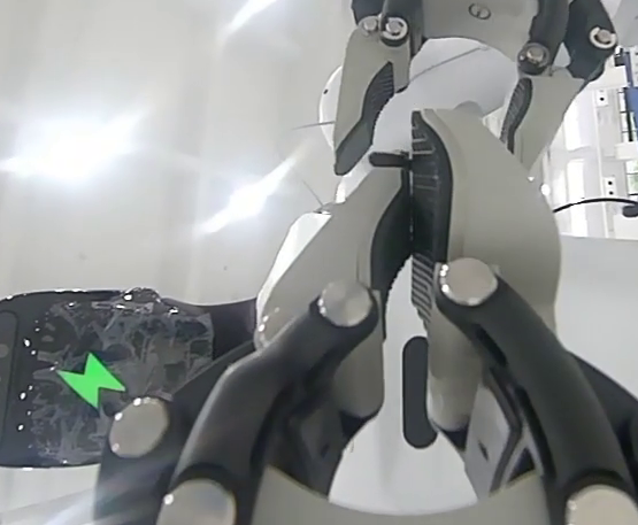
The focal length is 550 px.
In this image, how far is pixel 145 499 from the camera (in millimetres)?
73

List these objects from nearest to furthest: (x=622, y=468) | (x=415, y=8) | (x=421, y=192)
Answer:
(x=622, y=468) < (x=421, y=192) < (x=415, y=8)

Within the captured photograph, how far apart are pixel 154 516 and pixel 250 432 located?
0.55 inches

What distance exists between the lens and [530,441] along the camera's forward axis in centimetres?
7.2

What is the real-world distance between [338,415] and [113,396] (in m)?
0.480

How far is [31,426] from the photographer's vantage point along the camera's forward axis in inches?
21.06

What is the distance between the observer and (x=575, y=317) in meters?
0.375

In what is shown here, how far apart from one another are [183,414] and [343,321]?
0.026 meters

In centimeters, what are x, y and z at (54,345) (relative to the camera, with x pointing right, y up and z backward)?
(-23.0, -7.2, -53.6)

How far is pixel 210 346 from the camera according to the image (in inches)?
21.75

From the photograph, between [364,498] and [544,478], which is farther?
[364,498]

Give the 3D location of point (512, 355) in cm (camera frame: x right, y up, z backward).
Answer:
(2.8, -1.3, -7.8)

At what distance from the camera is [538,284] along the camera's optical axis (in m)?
0.095

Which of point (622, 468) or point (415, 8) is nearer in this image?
point (622, 468)

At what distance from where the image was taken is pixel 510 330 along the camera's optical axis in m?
0.081

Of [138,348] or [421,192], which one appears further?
[138,348]

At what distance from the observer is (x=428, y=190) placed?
0.109m

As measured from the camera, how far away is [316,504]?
0.068 metres

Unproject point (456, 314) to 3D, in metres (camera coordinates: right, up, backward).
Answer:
(0.023, -0.008, -0.086)

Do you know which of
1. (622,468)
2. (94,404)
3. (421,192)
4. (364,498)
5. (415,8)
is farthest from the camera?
(94,404)

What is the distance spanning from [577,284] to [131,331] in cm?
38.7

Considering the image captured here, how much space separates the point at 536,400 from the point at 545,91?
123 millimetres

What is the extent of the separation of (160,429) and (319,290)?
0.031m
